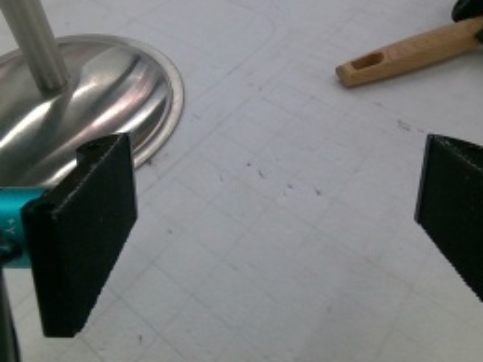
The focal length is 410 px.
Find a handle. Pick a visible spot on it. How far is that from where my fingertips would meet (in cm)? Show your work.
Where the fingertips would meet: pixel (271, 165), depth ≈ 11.4 cm
Handle: pixel (450, 40), depth ≈ 27.0 cm
Ahead = object depth - fingertip depth = 27.0 - 11.4 = 15.6 cm
Right of the fingertips ≈ 13.4 cm
Down from the fingertips ≈ -7.3 cm
Total distance = √(ahead² + right² + down²) = √(15.6² + 13.4² + (-7.3)²) = 21.8 cm
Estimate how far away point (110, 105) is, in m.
0.242
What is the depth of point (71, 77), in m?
0.253
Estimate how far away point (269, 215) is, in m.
0.197
